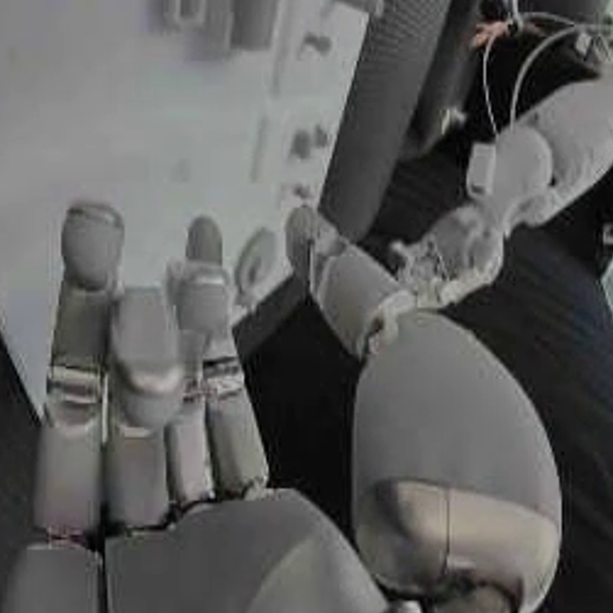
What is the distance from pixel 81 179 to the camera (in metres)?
0.137

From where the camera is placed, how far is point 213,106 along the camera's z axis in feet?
0.647

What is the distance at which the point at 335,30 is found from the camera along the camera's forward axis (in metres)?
0.274

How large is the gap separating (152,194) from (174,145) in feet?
0.094

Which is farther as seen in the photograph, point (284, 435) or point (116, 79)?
point (284, 435)

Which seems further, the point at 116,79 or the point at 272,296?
the point at 272,296

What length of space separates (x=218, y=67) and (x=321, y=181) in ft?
0.841

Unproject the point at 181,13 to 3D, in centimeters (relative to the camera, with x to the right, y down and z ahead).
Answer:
(-6.4, -12.7, 14.0)

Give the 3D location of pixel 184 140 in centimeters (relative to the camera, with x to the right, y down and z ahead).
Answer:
(-7.7, -8.6, 18.9)

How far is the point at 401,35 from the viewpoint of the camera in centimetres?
43.9

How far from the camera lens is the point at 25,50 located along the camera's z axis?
0.084 m

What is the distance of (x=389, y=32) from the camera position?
1.303ft

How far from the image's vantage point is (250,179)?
10.96 inches

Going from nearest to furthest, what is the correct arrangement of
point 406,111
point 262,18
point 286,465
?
point 262,18 → point 286,465 → point 406,111

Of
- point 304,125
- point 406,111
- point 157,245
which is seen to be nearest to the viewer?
point 157,245

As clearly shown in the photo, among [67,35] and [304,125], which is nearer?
[67,35]

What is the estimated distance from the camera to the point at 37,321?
0.144 meters

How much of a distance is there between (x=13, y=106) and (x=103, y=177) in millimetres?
61

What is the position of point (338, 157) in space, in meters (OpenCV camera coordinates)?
(0.048, -0.171, 0.452)

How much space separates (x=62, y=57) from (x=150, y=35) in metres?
0.048

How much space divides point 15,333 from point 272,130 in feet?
0.765

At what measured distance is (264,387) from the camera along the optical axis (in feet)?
1.721

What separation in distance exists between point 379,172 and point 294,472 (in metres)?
0.535
